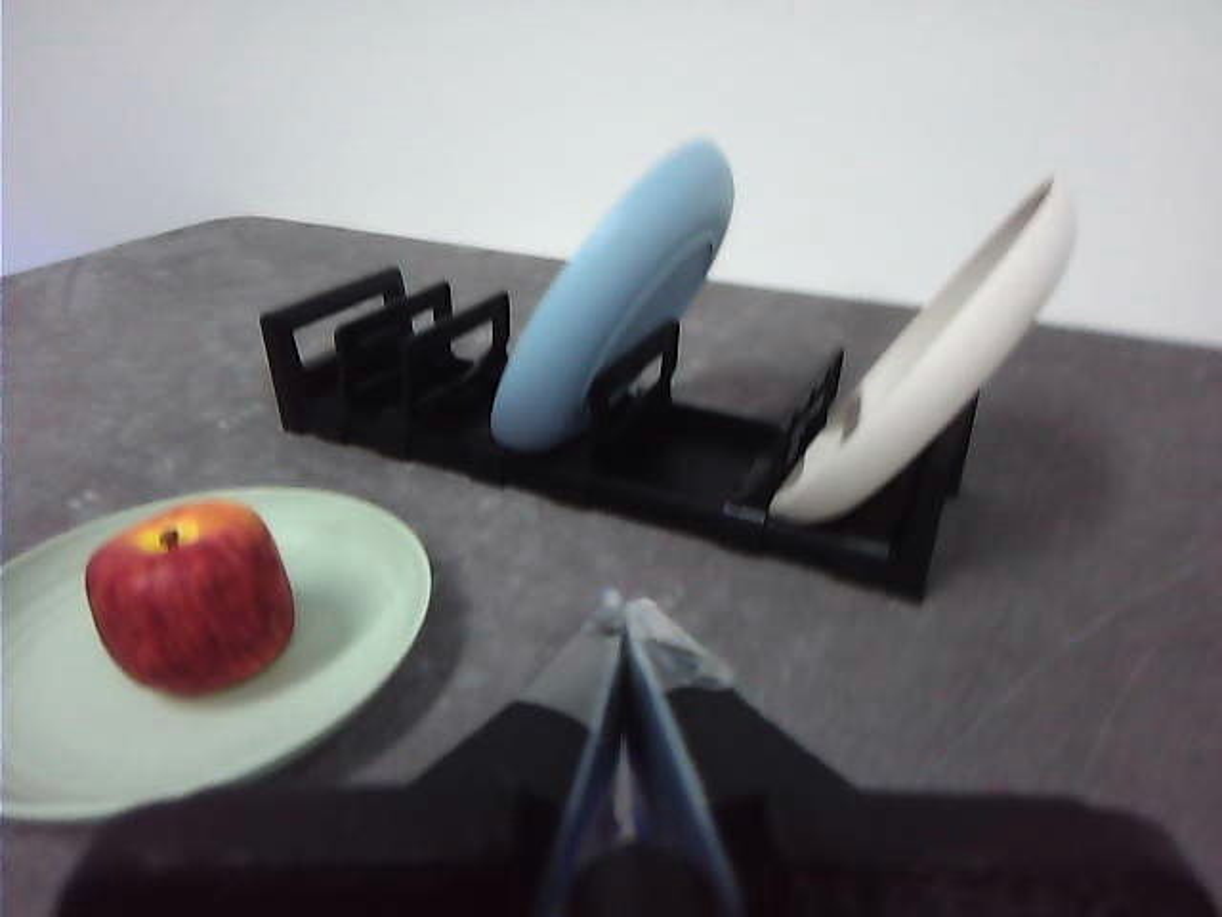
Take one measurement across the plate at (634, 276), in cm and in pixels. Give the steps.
Physical span ≈ 17.9 cm
Opposite edges: (500, 443), (726, 161)
Span in the image = √((726 − 500)² + (443 − 161)²) = 361 px
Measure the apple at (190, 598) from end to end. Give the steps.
Physical span ≈ 7.4 cm
Opposite edges: (157, 514), (225, 686)
Span in the image = √((225 − 157)² + (686 − 514)²) = 185 px
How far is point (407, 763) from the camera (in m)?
0.320
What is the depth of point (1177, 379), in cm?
60.9
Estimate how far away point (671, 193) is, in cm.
38.3
